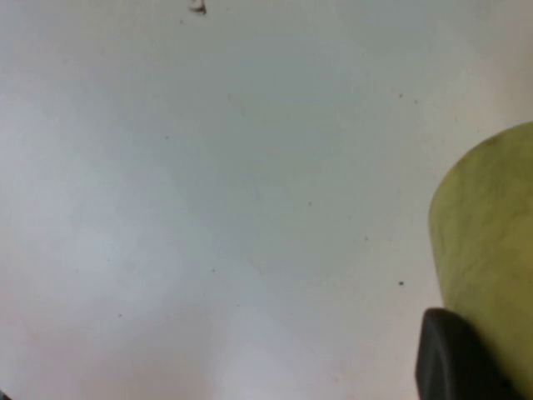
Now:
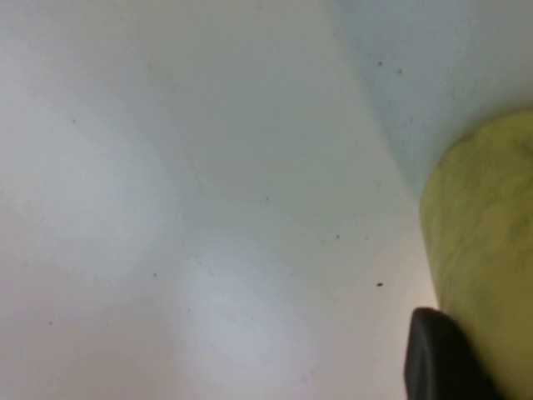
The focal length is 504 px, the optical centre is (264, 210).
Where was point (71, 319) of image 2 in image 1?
[137, 311]
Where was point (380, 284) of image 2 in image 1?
[401, 283]
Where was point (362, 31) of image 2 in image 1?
[391, 72]
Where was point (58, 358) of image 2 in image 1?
[120, 350]
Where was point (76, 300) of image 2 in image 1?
[144, 293]
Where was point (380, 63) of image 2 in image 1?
[404, 97]
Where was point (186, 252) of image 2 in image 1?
[240, 251]
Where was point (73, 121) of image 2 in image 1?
[165, 137]
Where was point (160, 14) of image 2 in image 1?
[241, 57]
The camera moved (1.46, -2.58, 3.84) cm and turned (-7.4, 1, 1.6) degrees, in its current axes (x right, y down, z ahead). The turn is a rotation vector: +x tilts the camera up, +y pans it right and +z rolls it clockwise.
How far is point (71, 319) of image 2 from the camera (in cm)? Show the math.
In image 1: (137, 311)
Lens distortion: small
Without the rotation = (137, 311) rotated by (7.4, -1, -1.6) degrees = (132, 249)
Shift in y = 249 − 319 = -70 px
Pixels from centre = 249 − 210 = 39 px
Depth = (focal length × move down − pixels from centre × move ahead) / shift = (504 × (-2.58) − 39 × 3.84) / (-70) = (-1300.32 − 149.76) / (-70) = -1450.08 / (-70) = 20.7 cm
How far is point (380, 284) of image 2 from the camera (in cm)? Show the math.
In image 1: (401, 283)
Lens distortion: small
Without the rotation = (401, 283) rotated by (7.4, -1, -1.6) degrees = (391, 214)
Shift in y = 214 − 284 = -70 px
Pixels from centre = 214 − 210 = 4 px
Depth = (focal length × move down − pixels from centre × move ahead) / shift = (504 × (-2.58) − 4 × 3.84) / (-70) = (-1300.32 − 15.36) / (-70) = -1315.68 / (-70) = 18.8 cm
